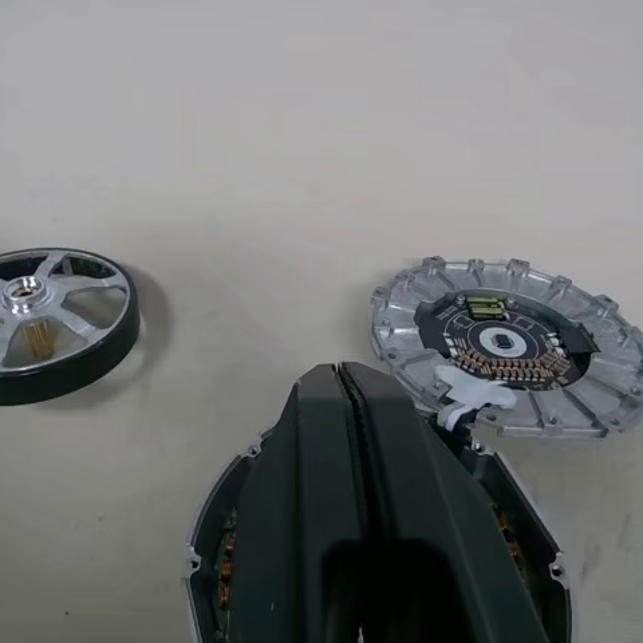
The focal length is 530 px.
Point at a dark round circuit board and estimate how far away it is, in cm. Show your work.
Pixel: (492, 335)
Endpoints: (421, 309), (584, 371)
Span in pixels = sqrt((584 - 421)**2 + (371 - 309)**2) = 174 px
True span ~ 5.4 cm
Depth = focal length * true span / span in pixels = 530 * 5.4 / 174 = 16.4 cm
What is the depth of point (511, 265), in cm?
19.9
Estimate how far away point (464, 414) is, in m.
0.14
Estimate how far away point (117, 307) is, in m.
0.22
